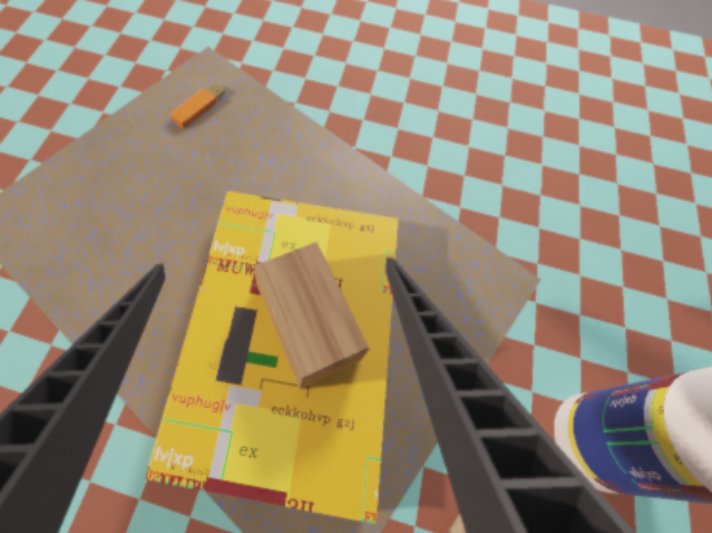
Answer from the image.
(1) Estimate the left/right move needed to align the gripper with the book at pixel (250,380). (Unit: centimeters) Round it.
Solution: 2 cm to the left
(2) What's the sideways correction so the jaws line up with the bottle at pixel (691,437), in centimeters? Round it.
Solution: 17 cm to the right
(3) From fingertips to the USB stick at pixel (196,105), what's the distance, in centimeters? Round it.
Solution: 25 cm
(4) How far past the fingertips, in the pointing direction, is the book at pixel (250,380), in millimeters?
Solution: 52 mm
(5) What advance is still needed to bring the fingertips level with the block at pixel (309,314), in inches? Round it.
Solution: 2 in
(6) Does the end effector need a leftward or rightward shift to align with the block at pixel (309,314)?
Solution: right
